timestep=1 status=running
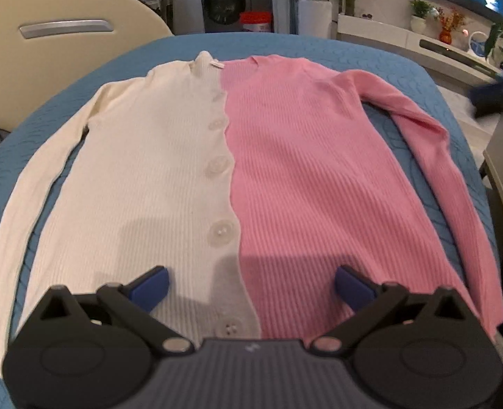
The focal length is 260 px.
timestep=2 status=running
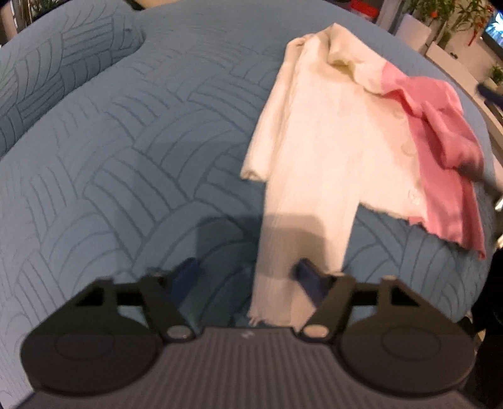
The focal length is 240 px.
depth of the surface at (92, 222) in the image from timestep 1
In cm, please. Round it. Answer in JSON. {"answer_cm": 19}
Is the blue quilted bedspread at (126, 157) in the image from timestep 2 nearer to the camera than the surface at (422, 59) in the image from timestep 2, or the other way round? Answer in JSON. {"answer": "blue quilted bedspread at (126, 157) in the image from timestep 2"}
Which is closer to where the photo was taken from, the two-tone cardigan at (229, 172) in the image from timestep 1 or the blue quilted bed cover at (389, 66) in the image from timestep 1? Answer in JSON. {"answer": "two-tone cardigan"}
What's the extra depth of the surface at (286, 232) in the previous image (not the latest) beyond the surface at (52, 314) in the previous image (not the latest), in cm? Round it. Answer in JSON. {"answer_cm": 11}
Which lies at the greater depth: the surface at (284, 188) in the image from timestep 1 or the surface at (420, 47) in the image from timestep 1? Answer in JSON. {"answer": "surface at (420, 47) in the image from timestep 1"}
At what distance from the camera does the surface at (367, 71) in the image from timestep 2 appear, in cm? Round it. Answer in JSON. {"answer_cm": 27}
